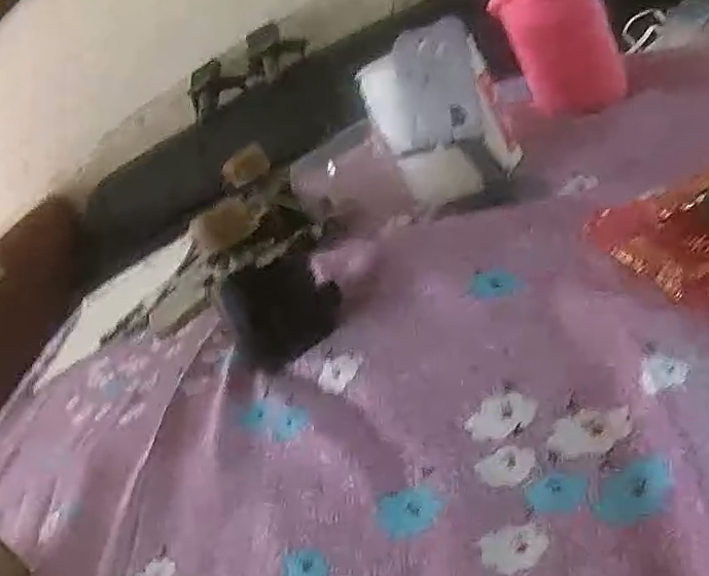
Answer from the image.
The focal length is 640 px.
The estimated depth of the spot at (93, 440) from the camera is 41.7 centimeters.
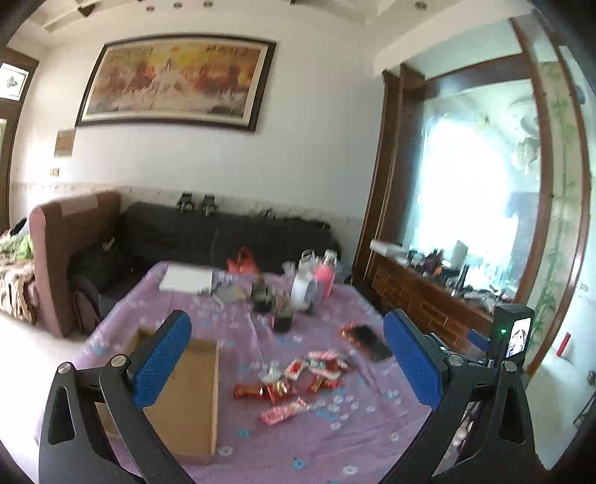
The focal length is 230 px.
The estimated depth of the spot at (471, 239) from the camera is 108.9 centimeters.
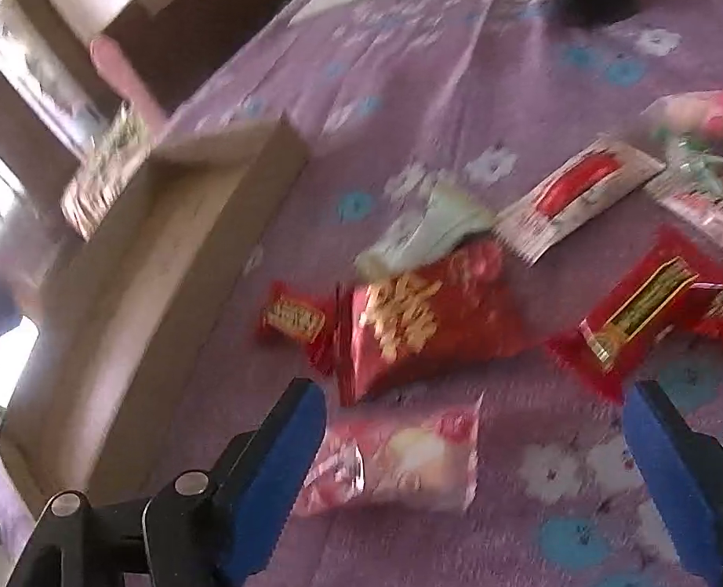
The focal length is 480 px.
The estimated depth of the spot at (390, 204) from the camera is 24.7 centimeters.
